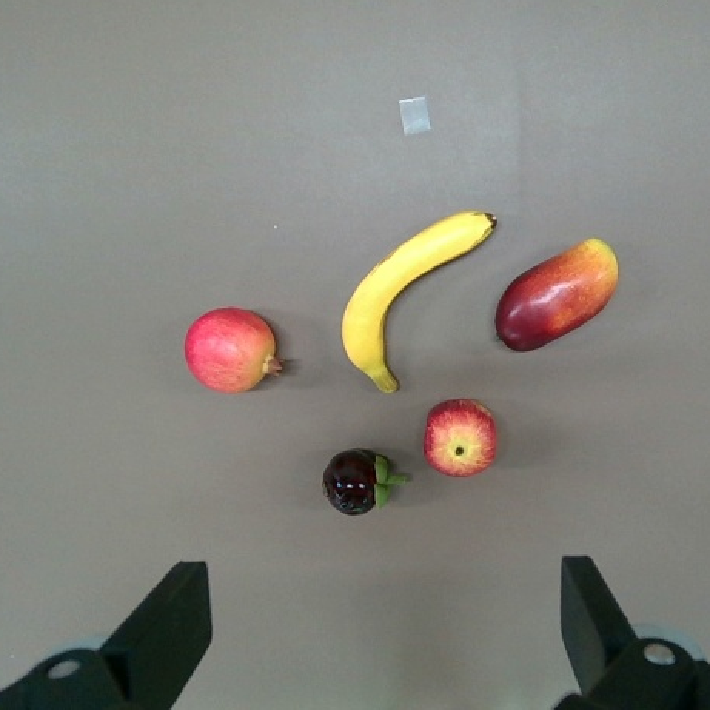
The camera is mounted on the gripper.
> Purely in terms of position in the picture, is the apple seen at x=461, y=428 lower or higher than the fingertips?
Higher.
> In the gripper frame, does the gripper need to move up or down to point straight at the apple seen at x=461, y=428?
down
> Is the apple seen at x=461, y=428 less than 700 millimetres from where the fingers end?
Yep.
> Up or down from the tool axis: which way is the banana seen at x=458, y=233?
up
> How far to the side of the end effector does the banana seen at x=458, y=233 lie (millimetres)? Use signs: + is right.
37
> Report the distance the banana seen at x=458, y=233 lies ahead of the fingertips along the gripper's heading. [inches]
14.6
